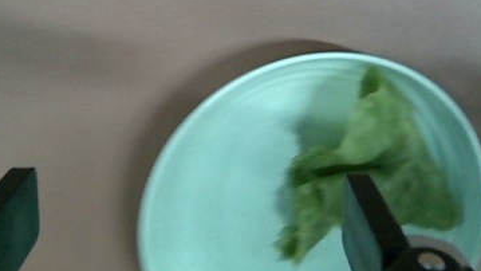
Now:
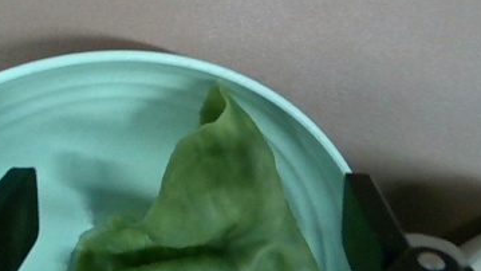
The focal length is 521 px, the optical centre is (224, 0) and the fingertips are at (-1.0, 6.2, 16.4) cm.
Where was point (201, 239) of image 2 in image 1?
[368, 159]
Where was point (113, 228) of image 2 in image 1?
[312, 154]
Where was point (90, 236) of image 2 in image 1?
[298, 159]
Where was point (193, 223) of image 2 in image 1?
[363, 150]
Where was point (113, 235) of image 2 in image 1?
[313, 158]
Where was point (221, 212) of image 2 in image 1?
[380, 143]
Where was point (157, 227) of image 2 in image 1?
[341, 153]
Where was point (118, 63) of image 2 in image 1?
[311, 60]
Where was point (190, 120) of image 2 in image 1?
[355, 86]
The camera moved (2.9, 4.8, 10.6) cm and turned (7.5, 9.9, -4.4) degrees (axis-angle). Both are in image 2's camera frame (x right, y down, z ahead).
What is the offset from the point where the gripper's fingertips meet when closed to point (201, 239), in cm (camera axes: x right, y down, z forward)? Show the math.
In image 1: (368, 159)
Lens distortion: small
Without the rotation = (368, 159) rotated by (-7.5, -9.9, 4.4) degrees = (264, 238)
Shift in x = 264 − 201 = 63 px
Pixels from centre = 264 − 224 = 40 px
Depth = (focal length × move right − pixels from centre × move ahead) ÷ shift = (521 × 2.9 − 40 × 10.6) ÷ 63 = (1510.9 − 424) ÷ 63 = 1086.9 ÷ 63 = 17.3 cm
Right of the camera = (x − centre x) × depth ÷ focal length = (201 − 224) × 17.3 ÷ 521 = -0.8 cm
Down from the camera = (y − centre y) × depth ÷ focal length = (239 − 0) × 17.3 ÷ 521 = 7.9 cm
Offset = (right, down, depth) − fingertips = (-0.8, 7.9, 17.3) − (-1.0, 6.2, 16.4) = (0.2, 1.7, 0.9) cm
Between the fingers? no
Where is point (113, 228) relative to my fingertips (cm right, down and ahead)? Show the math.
In image 1: (312, 154)
Lens distortion: small
Without the rotation = (312, 154) rotated by (-7.5, -9.9, 4.4) degrees = (208, 232)
Shift in x = 208 − 113 = 95 px
Pixels from centre = 208 − 224 = -16 px
Depth = (focal length × move right − pixels from centre × move ahead) ÷ shift = (521 × 2.9 − (-16) × 10.6) ÷ 95 = (1510.9 − (-169.6)) ÷ 95 = 1680.5 ÷ 95 = 17.7 cm
Right of the camera = (x − centre x) × depth ÷ focal length = (113 − 224) × 17.7 ÷ 521 = -3.8 cm
Down from the camera = (y − centre y) × depth ÷ focal length = (228 − 0) × 17.7 ÷ 521 = 7.7 cm
Offset = (right, down, depth) − fingertips = (-3.8, 7.7, 17.7) − (-1.0, 6.2, 16.4) = (-2.8, 1.5, 1.3) cm
Between the fingers? maybe
